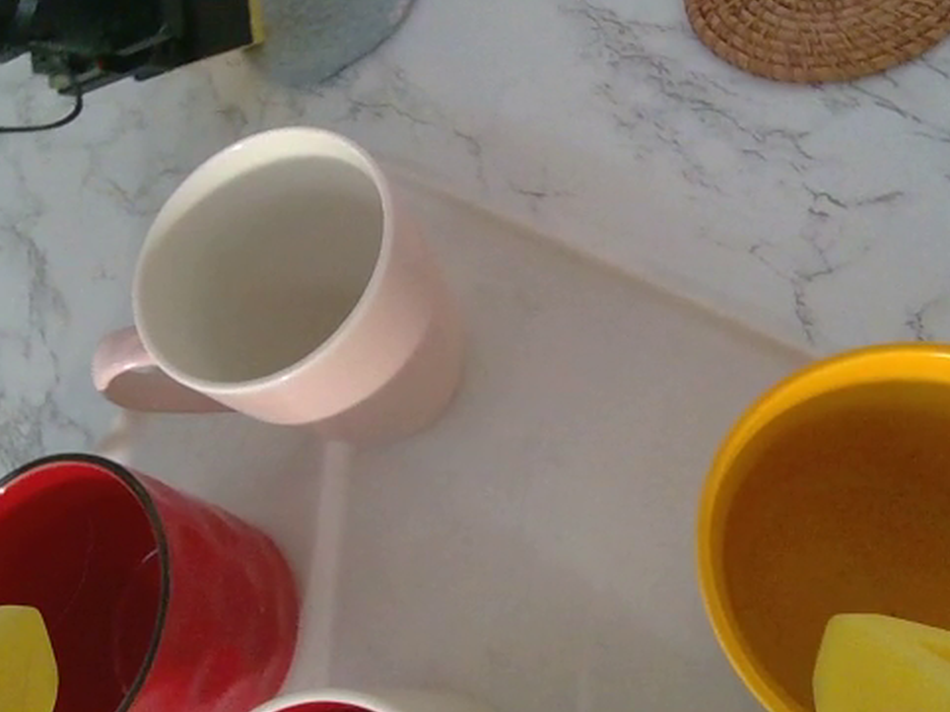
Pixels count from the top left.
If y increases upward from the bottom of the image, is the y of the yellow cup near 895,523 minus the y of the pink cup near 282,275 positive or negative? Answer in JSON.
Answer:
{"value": "negative"}
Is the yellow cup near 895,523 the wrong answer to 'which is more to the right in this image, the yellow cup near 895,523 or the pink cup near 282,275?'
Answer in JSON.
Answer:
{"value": "no"}
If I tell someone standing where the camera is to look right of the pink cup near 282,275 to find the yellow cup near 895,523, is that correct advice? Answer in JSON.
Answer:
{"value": "yes"}
